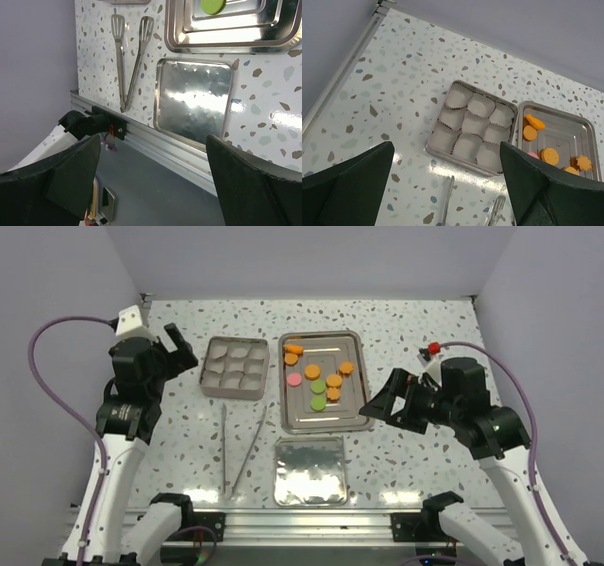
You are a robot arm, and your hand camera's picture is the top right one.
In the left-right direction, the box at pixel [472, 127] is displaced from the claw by forty-eight millimetres right.
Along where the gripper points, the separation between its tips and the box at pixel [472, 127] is one hundred eighty-eight millimetres.
